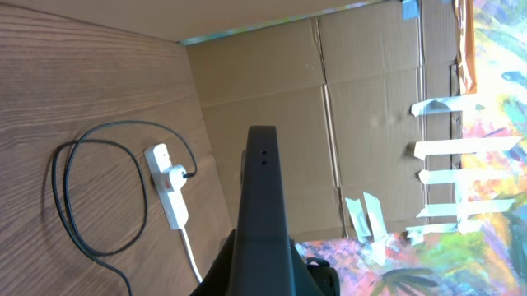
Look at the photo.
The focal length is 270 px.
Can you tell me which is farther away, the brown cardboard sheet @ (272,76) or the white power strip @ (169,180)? brown cardboard sheet
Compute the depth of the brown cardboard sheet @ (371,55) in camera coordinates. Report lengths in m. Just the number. 0.843
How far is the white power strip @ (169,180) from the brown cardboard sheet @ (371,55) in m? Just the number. 0.708
